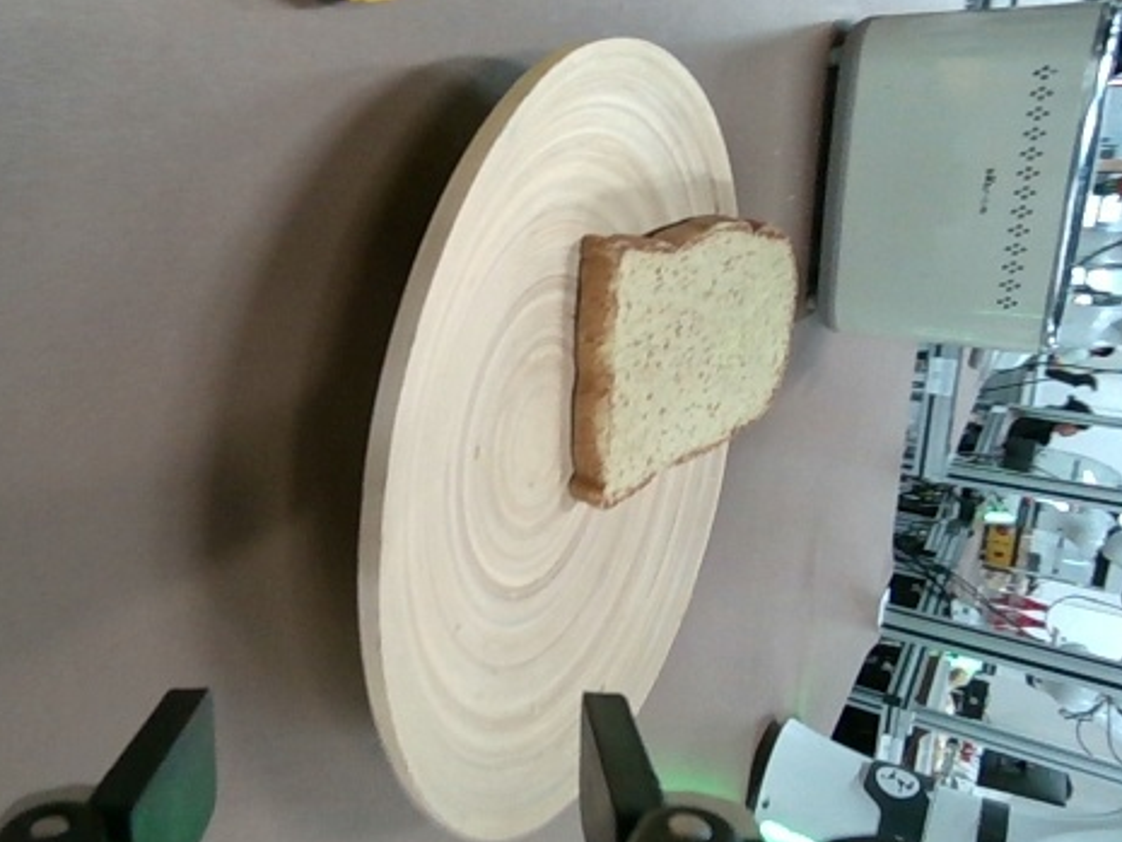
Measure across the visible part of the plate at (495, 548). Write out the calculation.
Physical span: about 28.1 cm
Edge pixels: (476, 840), (622, 40)
Span in pixels = sqrt((622 - 476)^2 + (840 - 40)^2) = 813 px
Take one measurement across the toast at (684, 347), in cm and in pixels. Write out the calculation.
Physical span: about 11.0 cm
Edge pixels: (681, 461), (688, 218)
Span in pixels = sqrt((688 - 681)^2 + (461 - 218)^2) = 243 px
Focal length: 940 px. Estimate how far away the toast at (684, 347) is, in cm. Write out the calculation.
Depth = focal length * physical span / span in pixels = 940 * 11.0 / 243 = 42.6 cm
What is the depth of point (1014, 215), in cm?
66.1
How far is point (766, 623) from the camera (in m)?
0.83
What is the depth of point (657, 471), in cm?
42.4
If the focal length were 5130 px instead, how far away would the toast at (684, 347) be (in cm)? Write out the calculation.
Depth = focal length * physical span / span in pixels = 5130 * 11.0 / 243 = 232.2 cm
